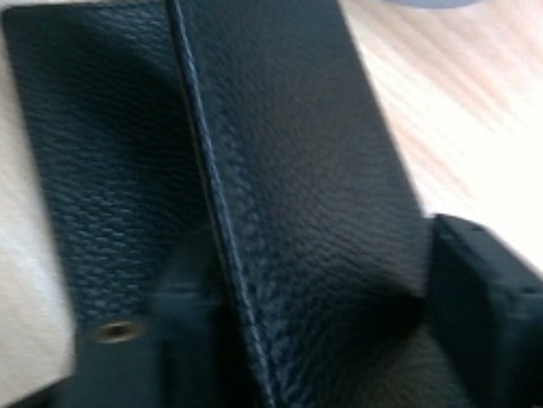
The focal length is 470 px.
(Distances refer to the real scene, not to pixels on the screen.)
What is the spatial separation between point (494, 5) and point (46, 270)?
0.20 m

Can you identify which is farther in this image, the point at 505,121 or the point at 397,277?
the point at 505,121

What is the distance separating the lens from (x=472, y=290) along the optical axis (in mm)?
75

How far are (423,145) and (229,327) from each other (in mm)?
114

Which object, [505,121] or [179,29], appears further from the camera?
[505,121]

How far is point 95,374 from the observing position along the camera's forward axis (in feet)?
0.19

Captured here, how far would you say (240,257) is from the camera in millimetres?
74

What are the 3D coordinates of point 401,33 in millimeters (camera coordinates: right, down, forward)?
(50, -65, 180)

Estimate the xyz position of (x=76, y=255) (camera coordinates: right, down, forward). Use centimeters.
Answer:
(-4.7, 1.2, 11.4)

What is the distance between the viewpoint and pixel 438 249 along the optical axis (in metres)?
0.09

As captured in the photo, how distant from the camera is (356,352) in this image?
0.259ft

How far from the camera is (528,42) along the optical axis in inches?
7.91

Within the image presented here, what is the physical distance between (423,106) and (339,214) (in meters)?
0.10

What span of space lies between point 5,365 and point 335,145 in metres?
0.09

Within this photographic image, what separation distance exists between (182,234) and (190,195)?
11mm

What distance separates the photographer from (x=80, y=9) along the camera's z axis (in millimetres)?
138

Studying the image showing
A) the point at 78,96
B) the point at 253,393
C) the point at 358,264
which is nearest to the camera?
the point at 253,393

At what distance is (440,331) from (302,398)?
0.108 feet

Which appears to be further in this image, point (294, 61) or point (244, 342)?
point (294, 61)

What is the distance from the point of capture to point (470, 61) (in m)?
0.18

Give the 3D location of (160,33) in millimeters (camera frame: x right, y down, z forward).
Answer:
(-30, -47, 131)

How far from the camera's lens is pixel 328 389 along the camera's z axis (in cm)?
7.3

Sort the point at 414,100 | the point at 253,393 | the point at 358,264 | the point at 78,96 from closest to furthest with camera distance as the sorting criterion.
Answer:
the point at 253,393 → the point at 358,264 → the point at 78,96 → the point at 414,100
